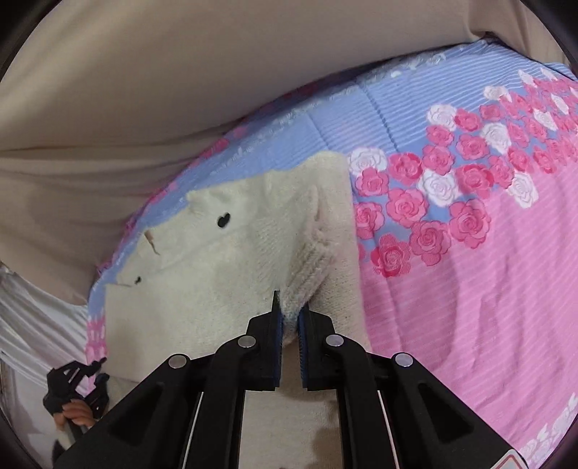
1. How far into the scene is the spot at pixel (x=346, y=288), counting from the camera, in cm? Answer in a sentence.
The z-distance from the camera to the spot at pixel (x=346, y=288) is 13.1 centimetres.
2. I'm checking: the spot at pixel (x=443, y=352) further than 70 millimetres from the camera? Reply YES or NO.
YES.
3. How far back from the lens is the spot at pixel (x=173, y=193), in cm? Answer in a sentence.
Seen from the camera, the spot at pixel (x=173, y=193) lies at a depth of 40.1 centimetres.
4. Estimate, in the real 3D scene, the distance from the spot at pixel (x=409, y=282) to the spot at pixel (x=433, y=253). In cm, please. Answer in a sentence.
The direct distance between the spot at pixel (x=409, y=282) and the spot at pixel (x=433, y=253) works out to 2.7 centimetres.
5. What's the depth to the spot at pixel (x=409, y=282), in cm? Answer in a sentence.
Looking through the camera, the spot at pixel (x=409, y=282) is about 13.2 centimetres away.
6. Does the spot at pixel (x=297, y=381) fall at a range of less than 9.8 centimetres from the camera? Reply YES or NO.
NO.
